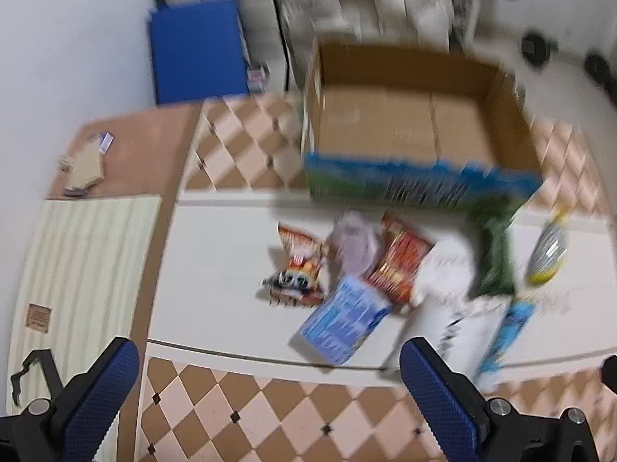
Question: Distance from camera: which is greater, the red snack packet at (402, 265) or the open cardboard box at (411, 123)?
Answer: open cardboard box

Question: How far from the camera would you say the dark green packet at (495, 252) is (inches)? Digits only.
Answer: 13.3

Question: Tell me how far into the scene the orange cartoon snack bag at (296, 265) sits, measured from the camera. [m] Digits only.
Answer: 0.381

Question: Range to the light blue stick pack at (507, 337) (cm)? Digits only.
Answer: 31.6

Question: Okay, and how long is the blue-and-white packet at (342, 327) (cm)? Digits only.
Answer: 9.8

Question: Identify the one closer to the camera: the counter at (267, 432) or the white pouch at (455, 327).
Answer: white pouch

